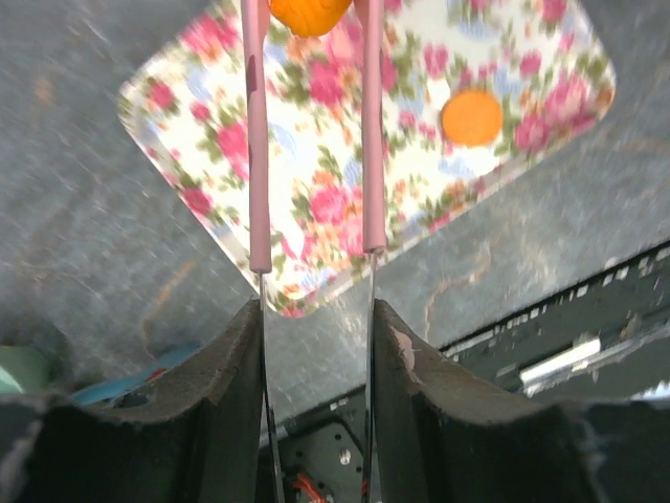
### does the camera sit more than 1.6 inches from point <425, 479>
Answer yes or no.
yes

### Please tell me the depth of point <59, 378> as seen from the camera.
roughly 15.8 inches

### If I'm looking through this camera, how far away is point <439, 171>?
roughly 13.4 inches

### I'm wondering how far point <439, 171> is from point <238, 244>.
roughly 6.5 inches

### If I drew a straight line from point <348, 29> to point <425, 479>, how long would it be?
roughly 12.1 inches

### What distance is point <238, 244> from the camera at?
roughly 14.0 inches

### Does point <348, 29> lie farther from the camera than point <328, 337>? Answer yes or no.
no

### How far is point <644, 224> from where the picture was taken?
roughly 13.9 inches

